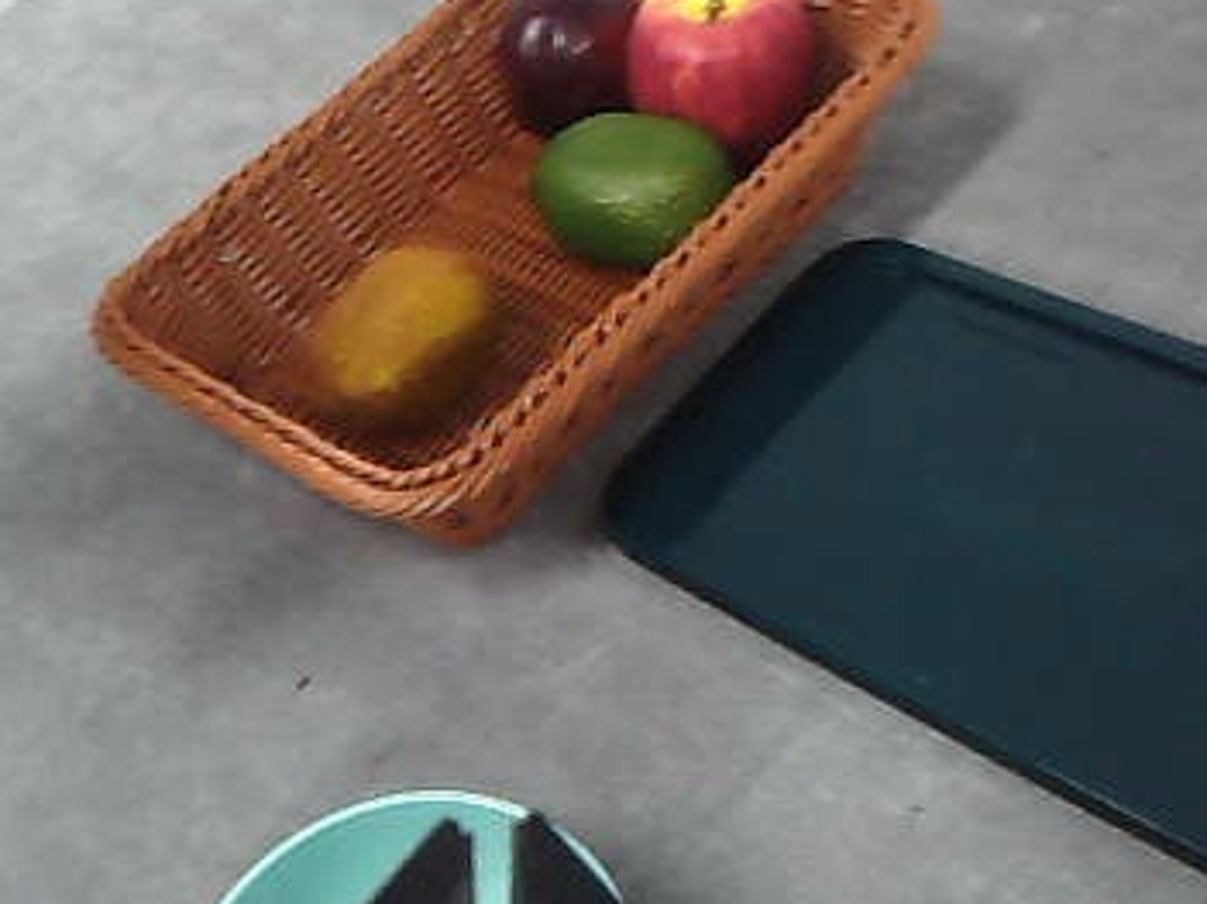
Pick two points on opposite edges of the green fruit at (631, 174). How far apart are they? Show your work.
Real span ≈ 5.9 cm
Endpoints: (562, 238), (686, 124)
Apparent span = √((686 - 562)² + (238 - 124)²) = 168 px
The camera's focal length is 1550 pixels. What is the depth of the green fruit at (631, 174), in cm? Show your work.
Depth = focal length · real span / apparent span = 1550 · 5.9 / 168 = 54.4 cm
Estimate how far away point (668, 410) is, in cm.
54.3
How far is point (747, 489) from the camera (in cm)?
50.9
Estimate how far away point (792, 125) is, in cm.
57.1
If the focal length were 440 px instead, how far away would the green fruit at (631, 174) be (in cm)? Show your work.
Depth = focal length · real span / apparent span = 440 · 5.9 / 168 = 15.5 cm
